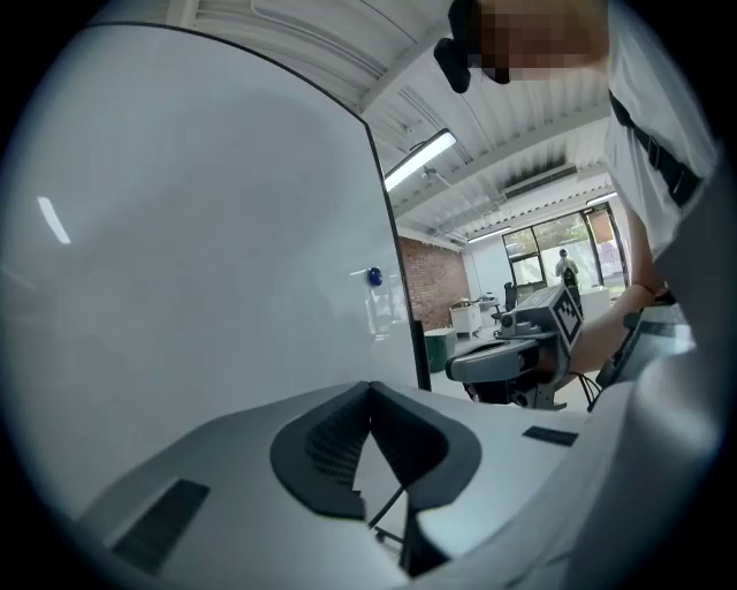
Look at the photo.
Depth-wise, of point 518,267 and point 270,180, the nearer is point 270,180.
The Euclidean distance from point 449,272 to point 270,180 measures 5.42 m.
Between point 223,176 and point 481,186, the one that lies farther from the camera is point 481,186.
